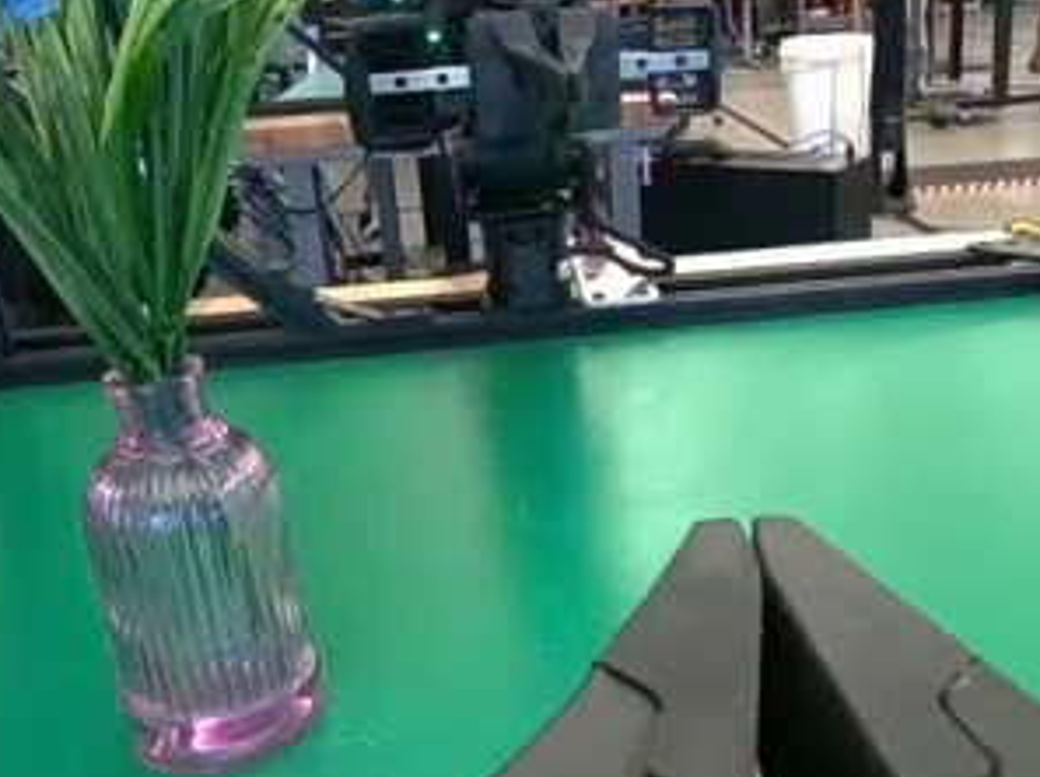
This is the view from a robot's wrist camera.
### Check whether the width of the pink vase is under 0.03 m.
No

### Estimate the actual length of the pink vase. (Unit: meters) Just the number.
0.125

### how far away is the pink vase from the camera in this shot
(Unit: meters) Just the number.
0.349

